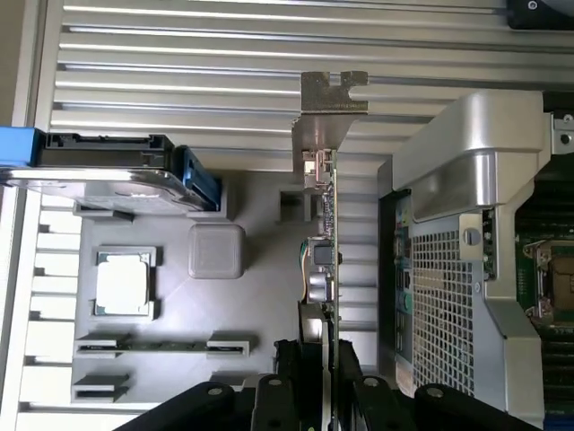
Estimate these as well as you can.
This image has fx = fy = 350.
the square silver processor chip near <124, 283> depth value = 30.3 cm
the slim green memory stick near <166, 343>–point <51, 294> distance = 11.9 cm
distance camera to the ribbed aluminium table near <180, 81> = 34.4 cm
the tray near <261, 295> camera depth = 31.9 cm
